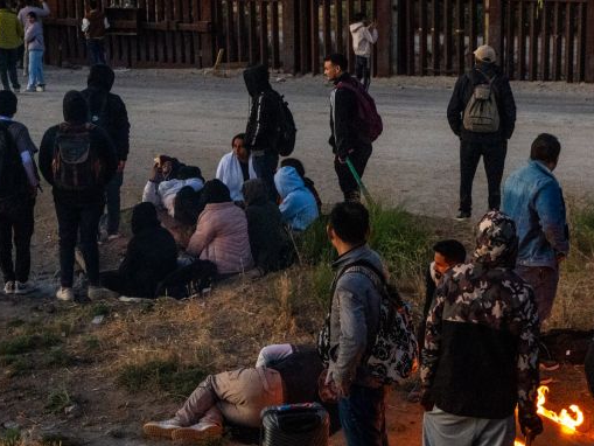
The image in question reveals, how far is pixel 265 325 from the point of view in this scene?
9526 mm

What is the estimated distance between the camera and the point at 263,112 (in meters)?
11.4

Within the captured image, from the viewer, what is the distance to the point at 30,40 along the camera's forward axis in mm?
21649

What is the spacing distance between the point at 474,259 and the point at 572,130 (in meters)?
11.4

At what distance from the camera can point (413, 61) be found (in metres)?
23.0

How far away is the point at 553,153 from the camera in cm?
793

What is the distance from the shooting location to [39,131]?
57.0 ft

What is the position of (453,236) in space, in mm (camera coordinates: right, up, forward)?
(1318, -114, 11110)

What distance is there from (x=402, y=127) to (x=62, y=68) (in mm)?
9865

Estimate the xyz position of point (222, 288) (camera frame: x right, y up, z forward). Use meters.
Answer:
(-0.57, -0.51, 10.39)

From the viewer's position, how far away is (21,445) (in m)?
7.19

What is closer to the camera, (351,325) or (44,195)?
(351,325)

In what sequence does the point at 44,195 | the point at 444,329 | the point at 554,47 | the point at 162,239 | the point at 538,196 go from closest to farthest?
the point at 444,329 < the point at 538,196 < the point at 162,239 < the point at 44,195 < the point at 554,47

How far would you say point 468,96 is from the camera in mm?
10911

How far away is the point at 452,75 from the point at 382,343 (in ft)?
55.8

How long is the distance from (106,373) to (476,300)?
389 cm

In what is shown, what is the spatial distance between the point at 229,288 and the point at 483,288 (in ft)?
16.1

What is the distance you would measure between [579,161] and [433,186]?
214 centimetres

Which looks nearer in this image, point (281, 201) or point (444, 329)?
point (444, 329)

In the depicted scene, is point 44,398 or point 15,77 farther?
point 15,77

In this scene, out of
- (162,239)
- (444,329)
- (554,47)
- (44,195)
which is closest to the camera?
(444,329)

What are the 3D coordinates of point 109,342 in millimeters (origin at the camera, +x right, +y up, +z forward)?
(-1300, -835, 9467)

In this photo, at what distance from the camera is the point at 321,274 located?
10.0 m
